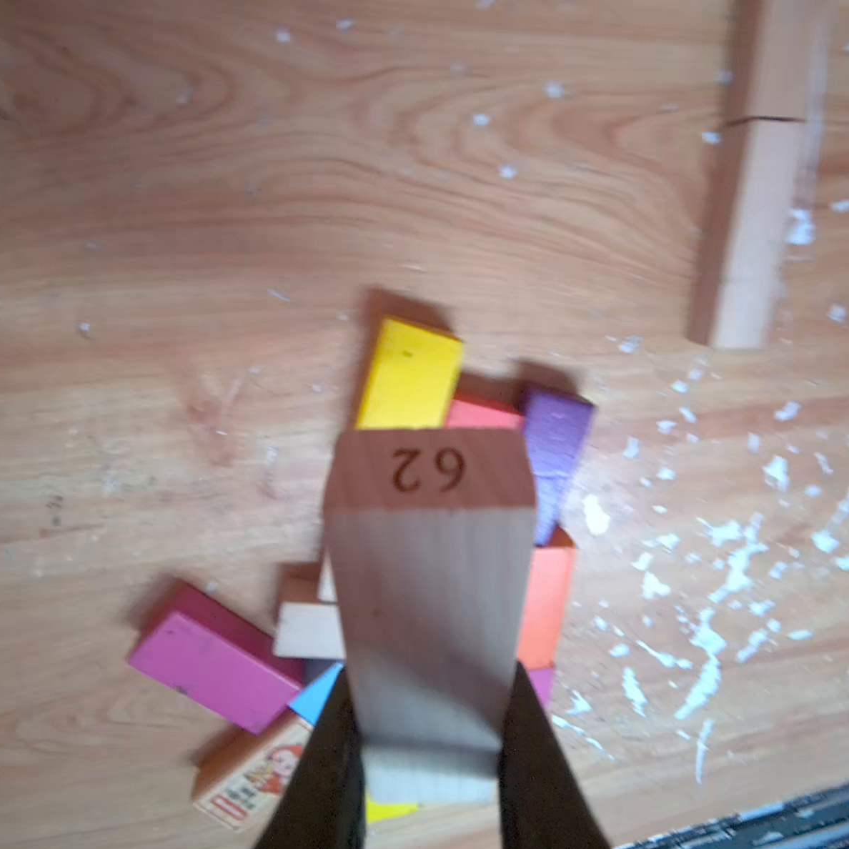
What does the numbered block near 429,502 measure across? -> 25 mm.
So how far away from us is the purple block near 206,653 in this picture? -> 184 mm.
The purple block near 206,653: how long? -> 61 mm.
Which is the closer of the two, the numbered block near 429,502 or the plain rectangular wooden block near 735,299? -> The numbered block.
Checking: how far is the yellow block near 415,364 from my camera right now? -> 166 mm.
